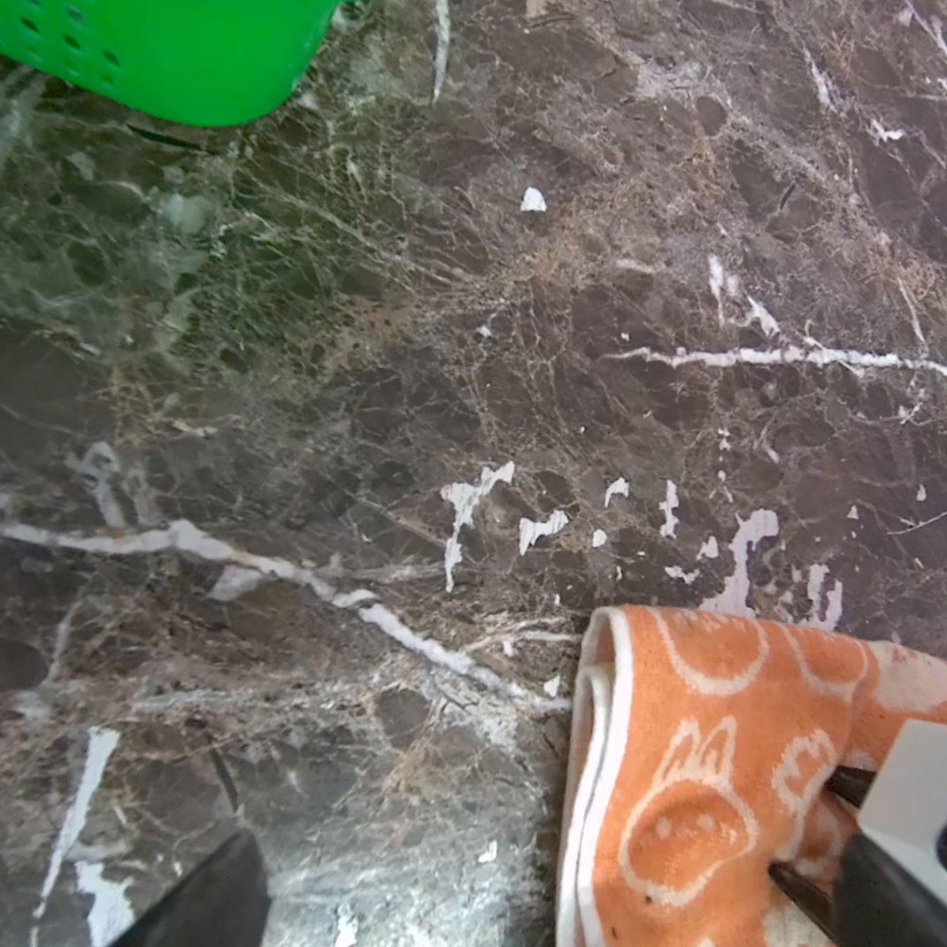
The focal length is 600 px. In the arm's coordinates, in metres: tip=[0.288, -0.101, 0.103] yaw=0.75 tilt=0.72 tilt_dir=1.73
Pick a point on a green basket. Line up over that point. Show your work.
Green basket: pixel (190, 60)
Spot straight below the gripper: (396, 744)
Offset right in the picture ≈ -0.058 m
Offset up in the picture ≈ 0.151 m
Picture right, in the arm's axes = (cos(yaw), sin(yaw)) = (cos(0.75), sin(0.75)) = (0.732, 0.682)
Picture up, in the arm's axes = (-sin(yaw), cos(yaw)) = (-0.682, 0.732)
Move = offset right × picture right + offset up × picture up = -0.058 × (0.732, 0.682) + 0.151 × (-0.682, 0.732) = (-0.145, 0.071) m
New position = tip + move = (0.288, -0.101) + (-0.145, 0.071) = (0.143, -0.030) m
Length of the move = √((-0.145)² + 0.071²) = 0.161 m
Already lined up (within 0.02 m)? 0.161 ≥ 0.02, so no
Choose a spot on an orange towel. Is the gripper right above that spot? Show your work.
Orange towel: pixel (721, 710)
Spot straight below the gripper: (396, 744)
Offset right in the picture ≈ 0.106 m
Offset up in the picture ≈ 0.005 m
Picture right, in the arm's axes = (cos(yaw), sin(yaw)) = (cos(0.75), sin(0.75)) = (0.732, 0.682)
Picture up, in the arm's axes = (-sin(yaw), cos(yaw)) = (-0.682, 0.732)
Move = offset right × picture right + offset up × picture up = 0.106 × (0.732, 0.682) + 0.005 × (-0.682, 0.732) = (0.074, 0.076) m
New position = tip + move = (0.288, -0.101) + (0.074, 0.076) = (0.362, -0.025) m
Length of the move = √(0.074² + 0.076²) = 0.106 m
Lined up (within 0.02 m)? 0.106 ≥ 0.02, so no
